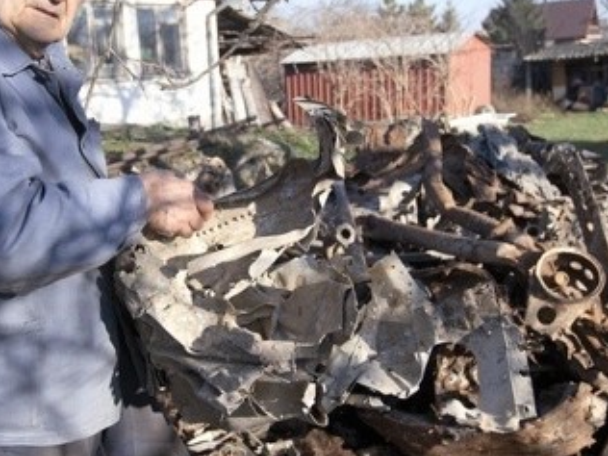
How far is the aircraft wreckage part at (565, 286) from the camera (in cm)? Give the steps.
Endpoints: (552, 248), (552, 337)
Actual span ≈ 30.2 cm
Span in the image = 337 − 248 = 89 px
Focal length ≈ 730 px
Distance = focal length × actual span ÷ span in the image = 730 × 30.2 ÷ 89 = 247.7 cm
